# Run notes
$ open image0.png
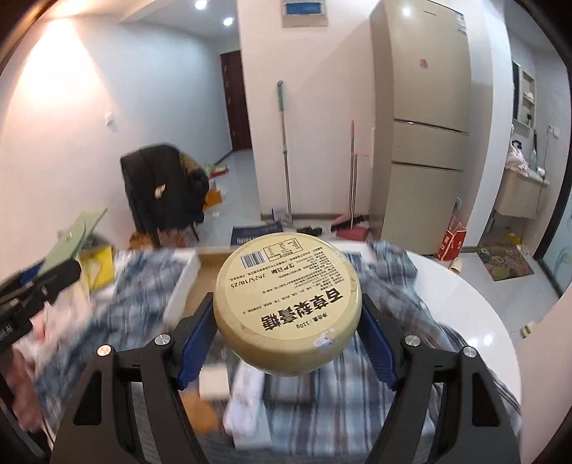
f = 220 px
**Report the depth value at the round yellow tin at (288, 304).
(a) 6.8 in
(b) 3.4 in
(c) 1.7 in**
(b)

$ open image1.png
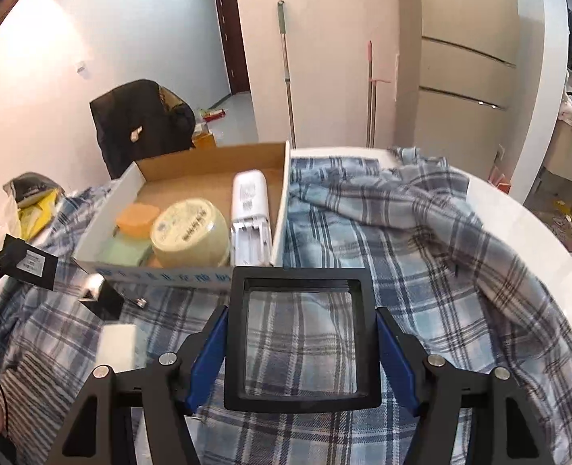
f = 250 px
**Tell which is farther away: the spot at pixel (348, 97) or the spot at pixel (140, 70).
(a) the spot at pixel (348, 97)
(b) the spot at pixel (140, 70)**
(b)

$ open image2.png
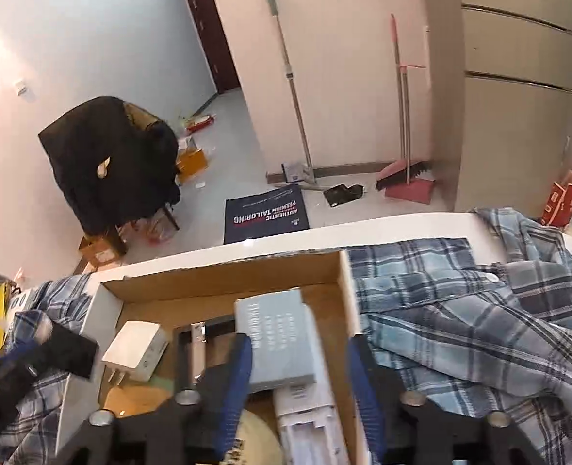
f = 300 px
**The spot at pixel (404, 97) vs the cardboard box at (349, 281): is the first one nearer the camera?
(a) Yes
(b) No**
(b)

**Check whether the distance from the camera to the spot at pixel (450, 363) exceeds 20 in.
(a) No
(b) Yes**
(a)

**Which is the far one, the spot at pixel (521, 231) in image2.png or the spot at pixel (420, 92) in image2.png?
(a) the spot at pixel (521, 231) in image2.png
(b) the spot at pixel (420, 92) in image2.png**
(b)

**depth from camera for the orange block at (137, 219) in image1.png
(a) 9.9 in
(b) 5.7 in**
(a)

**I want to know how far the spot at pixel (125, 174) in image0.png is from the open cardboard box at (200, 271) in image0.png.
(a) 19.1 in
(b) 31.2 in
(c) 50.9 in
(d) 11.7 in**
(c)

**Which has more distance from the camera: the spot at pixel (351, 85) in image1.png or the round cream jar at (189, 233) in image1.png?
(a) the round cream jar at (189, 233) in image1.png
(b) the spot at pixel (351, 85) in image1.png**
(b)

